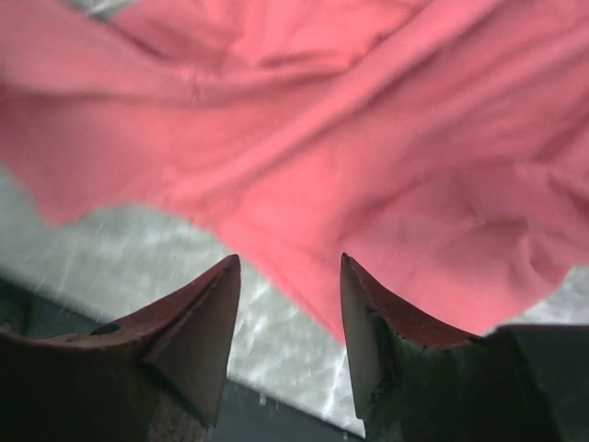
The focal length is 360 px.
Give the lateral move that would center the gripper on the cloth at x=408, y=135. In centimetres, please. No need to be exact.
7 cm to the right
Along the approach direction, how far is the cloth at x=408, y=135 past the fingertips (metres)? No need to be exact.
roughly 0.09 m
